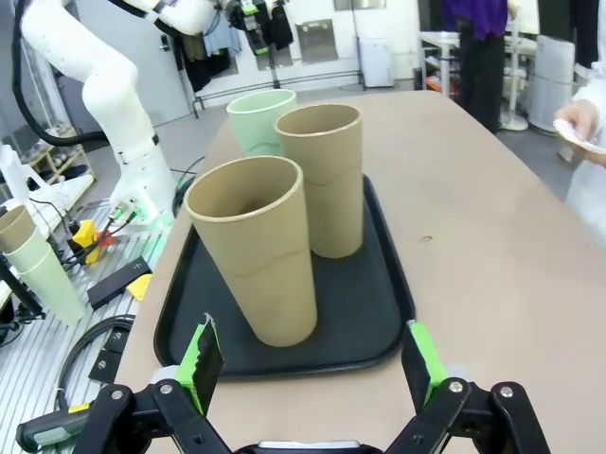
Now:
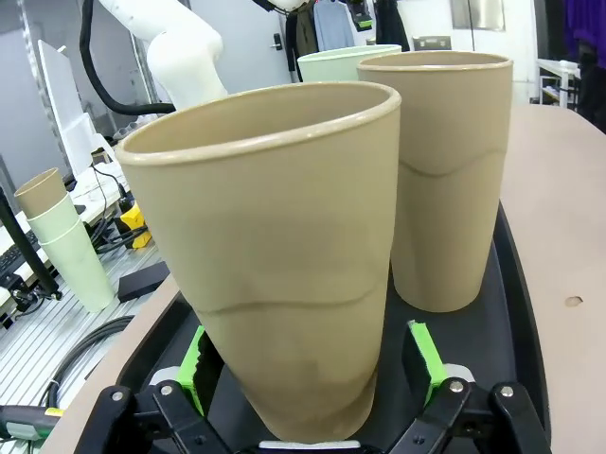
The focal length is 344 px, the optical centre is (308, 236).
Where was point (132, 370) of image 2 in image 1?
[161, 333]
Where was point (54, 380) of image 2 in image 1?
[60, 388]
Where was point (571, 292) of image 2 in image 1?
[423, 234]
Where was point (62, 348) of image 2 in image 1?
[55, 360]
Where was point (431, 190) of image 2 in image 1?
[323, 191]
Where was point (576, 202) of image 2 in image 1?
[431, 174]
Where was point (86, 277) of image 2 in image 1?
[62, 295]
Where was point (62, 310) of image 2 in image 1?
[40, 331]
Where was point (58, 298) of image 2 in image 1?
[43, 318]
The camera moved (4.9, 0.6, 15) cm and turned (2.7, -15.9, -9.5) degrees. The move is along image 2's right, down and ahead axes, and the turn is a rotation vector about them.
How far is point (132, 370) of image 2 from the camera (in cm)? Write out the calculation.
Same point in image 1: (161, 333)
Lens distortion: too large to triangulate
Estimated depth ≈ 20.8 cm
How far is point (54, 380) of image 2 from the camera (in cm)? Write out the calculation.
Same point in image 1: (60, 388)
Lens distortion: too large to triangulate
Estimated depth ≈ 38.0 cm
